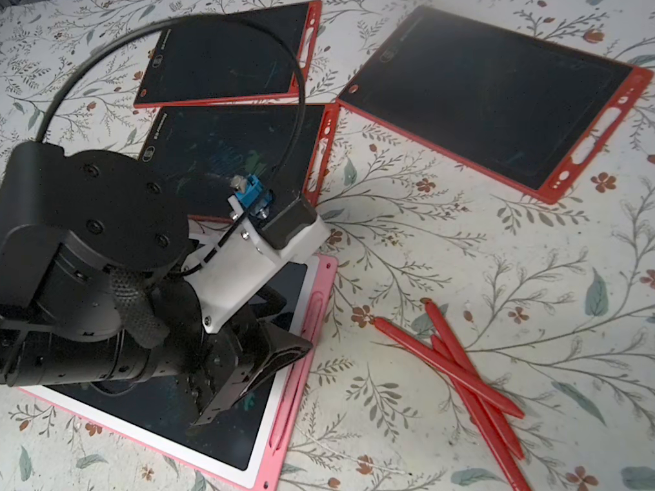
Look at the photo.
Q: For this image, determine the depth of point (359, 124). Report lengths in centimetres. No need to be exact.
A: 45 cm.
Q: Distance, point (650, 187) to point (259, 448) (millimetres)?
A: 345 mm.
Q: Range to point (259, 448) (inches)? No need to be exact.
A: 12 in.
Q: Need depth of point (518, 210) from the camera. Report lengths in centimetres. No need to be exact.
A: 38 cm.
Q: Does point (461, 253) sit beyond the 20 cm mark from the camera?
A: Yep.
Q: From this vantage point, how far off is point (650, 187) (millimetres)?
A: 374 mm.
